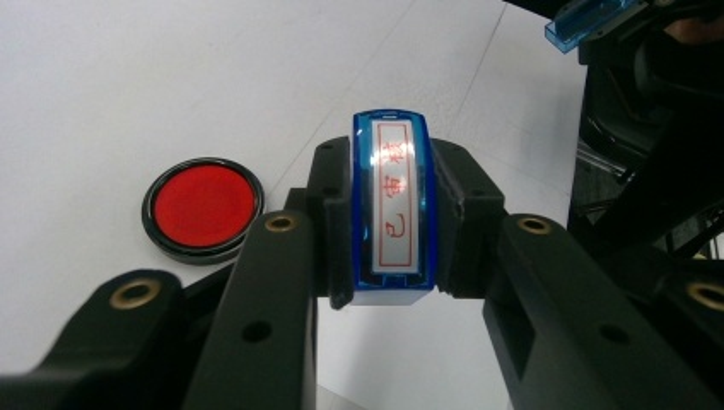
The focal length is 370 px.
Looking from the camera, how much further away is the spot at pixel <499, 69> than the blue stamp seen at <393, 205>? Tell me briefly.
By about 26.2 cm.
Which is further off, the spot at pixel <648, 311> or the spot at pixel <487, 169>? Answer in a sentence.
It's the spot at pixel <487, 169>.
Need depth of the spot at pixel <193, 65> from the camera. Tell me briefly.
Looks like 29.2 cm.
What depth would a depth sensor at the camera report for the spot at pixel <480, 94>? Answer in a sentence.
The spot at pixel <480, 94> sits about 33.6 cm away.
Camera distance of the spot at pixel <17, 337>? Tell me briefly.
17.8 cm from the camera.
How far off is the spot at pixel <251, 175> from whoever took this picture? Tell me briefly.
23.4 cm or so.
